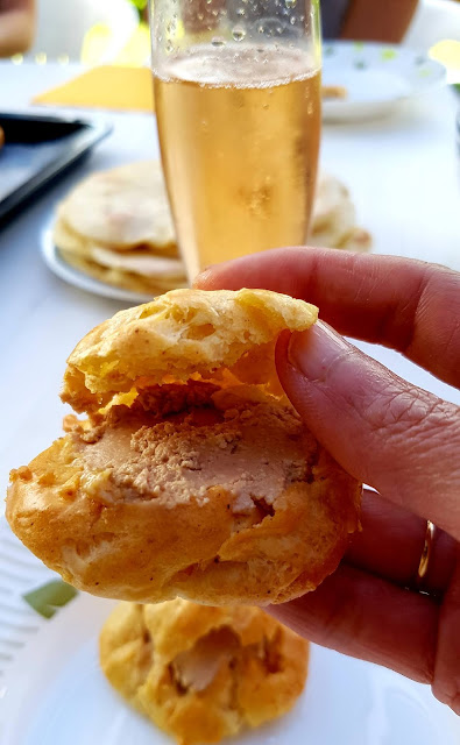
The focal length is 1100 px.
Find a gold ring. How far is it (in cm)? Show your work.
Pixel: (425, 554)
Edge pixels: (419, 589), (431, 522)
Apparent size = √((431 − 419)² + (589 − 522)²) = 68 px
Real size ≈ 1.4 cm
Distance = focal length × real size ÷ apparent size = 1100 × 1.4 ÷ 68 = 22.6 cm
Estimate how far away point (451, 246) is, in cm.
28.7
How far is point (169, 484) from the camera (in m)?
0.183
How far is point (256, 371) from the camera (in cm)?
20.0
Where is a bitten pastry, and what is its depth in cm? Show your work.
Pixel: (185, 461)
Edge pixels: (157, 601), (220, 290)
Apparent size = √((220 − 157)² + (601 − 290)²) = 317 px
Real size ≈ 5.3 cm
Distance = focal length × real size ÷ apparent size = 1100 × 5.3 ÷ 317 = 18.4 cm
